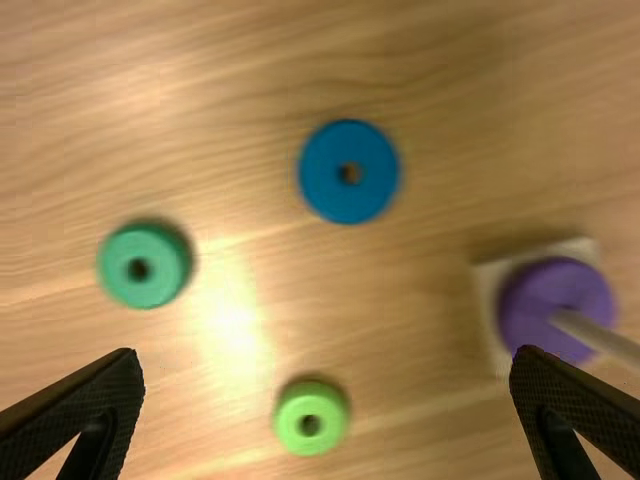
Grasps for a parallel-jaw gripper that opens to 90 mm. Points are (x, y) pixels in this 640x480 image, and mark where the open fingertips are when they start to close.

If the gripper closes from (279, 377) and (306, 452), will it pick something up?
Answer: Yes

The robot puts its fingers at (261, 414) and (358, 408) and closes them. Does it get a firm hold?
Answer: Yes

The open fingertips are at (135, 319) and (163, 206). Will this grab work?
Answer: Yes

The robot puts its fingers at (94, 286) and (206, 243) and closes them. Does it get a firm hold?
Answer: Yes

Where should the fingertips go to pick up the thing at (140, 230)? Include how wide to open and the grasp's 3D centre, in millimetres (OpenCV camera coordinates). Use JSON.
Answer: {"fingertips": [[115, 216], [182, 310]], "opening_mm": 77, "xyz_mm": [-117, 18, 263]}

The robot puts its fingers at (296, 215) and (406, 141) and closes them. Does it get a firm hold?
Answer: Yes

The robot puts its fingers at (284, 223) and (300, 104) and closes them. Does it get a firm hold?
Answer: No

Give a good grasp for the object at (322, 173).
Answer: [[345, 236], [348, 104]]

